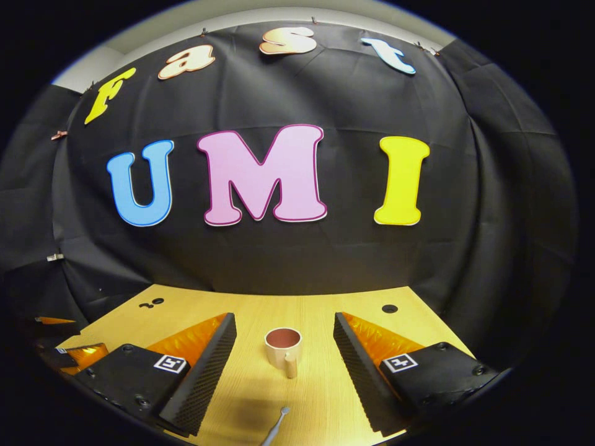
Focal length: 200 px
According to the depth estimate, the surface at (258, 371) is 31.0 cm from the camera.
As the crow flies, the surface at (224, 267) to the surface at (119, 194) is 49.9 cm.
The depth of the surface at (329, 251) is 58.8 cm.
